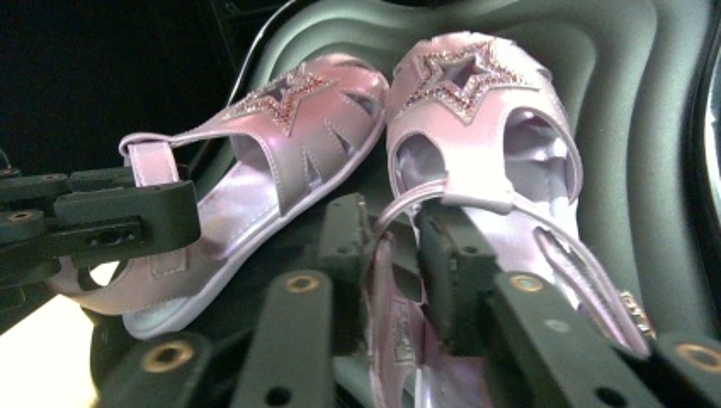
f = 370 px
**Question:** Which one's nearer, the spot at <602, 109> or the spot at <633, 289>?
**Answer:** The spot at <633, 289>.

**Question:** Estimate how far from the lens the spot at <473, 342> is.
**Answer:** 7.7 centimetres.

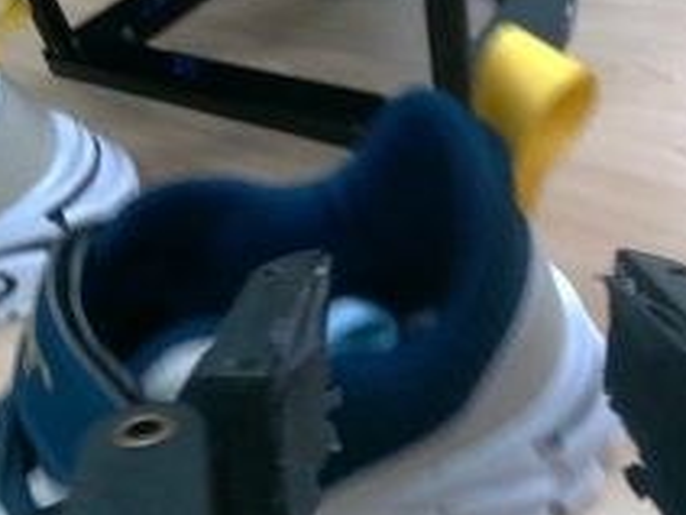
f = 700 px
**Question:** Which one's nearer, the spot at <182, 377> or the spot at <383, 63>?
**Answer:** The spot at <182, 377>.

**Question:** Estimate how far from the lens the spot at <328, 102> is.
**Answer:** 32.4 centimetres.

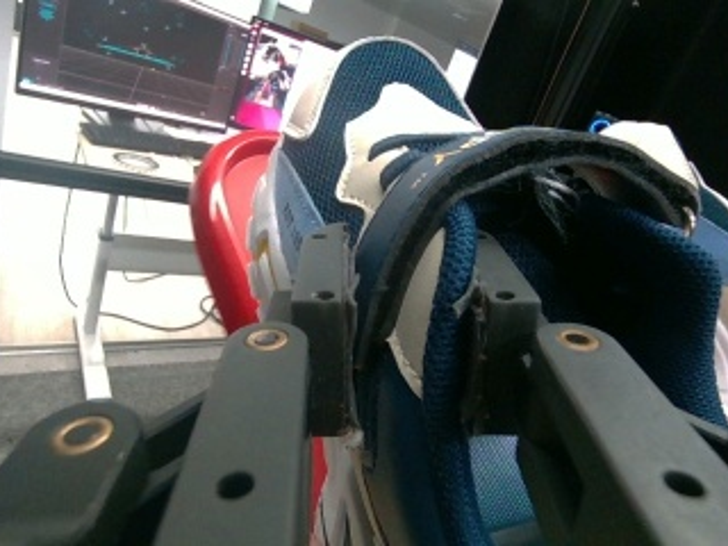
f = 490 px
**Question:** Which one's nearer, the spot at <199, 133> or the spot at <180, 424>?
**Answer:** The spot at <180, 424>.

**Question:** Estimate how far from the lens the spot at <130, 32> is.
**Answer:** 131.6 centimetres.

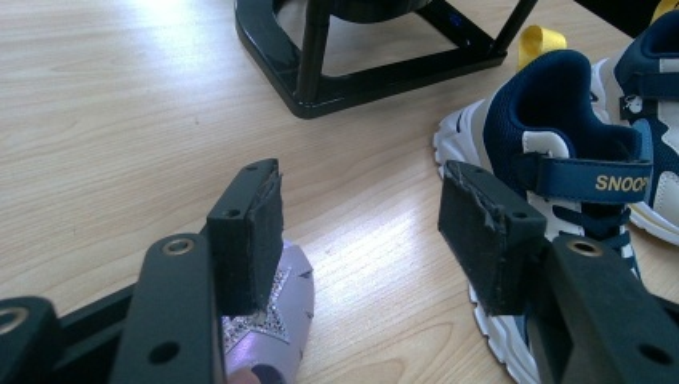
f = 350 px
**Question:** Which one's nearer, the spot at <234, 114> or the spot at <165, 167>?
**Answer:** The spot at <165, 167>.

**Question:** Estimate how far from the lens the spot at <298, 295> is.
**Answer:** 16.0 centimetres.

